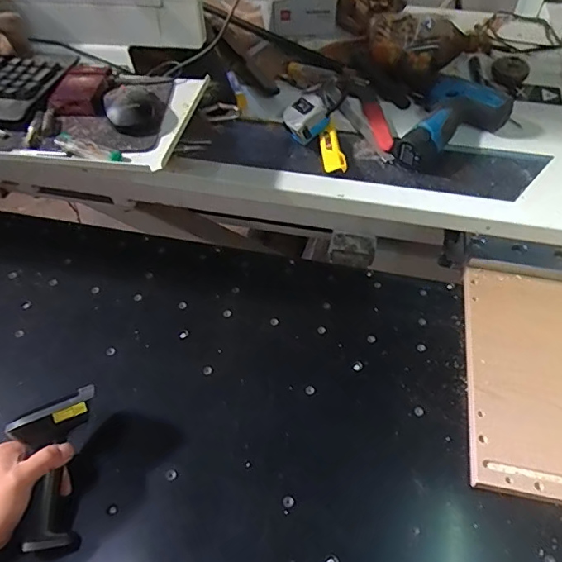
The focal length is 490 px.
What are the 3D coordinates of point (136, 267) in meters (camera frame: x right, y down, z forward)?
(-0.232, -0.022, 0.780)

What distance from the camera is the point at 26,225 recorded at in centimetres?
87.5

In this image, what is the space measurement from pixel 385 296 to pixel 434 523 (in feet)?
1.029

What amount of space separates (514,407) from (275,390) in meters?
0.298

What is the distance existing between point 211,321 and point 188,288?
0.234 feet

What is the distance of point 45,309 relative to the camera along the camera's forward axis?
2.421ft

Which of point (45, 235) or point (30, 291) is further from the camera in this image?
point (45, 235)

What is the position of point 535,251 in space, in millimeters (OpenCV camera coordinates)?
(388, -45, 741)

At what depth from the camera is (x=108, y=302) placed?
0.740 meters

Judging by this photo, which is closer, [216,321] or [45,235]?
[216,321]

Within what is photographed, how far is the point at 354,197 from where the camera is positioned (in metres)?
0.687

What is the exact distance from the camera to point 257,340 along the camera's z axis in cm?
69.2

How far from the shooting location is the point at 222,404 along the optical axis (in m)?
0.621

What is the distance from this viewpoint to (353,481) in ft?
1.855

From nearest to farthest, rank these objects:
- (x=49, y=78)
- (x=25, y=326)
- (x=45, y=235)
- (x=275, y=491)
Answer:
(x=275, y=491) → (x=49, y=78) → (x=25, y=326) → (x=45, y=235)

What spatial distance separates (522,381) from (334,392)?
24.1 centimetres

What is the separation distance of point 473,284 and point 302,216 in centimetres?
44.3

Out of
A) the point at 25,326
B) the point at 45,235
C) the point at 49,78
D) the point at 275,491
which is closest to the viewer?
the point at 275,491

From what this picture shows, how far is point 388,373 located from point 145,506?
343 mm

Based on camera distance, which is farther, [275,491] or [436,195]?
[436,195]

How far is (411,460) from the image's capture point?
0.580 metres

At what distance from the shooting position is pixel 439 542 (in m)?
0.523

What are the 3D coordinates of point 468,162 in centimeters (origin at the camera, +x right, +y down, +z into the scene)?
(27.7, -17.6, 71.9)
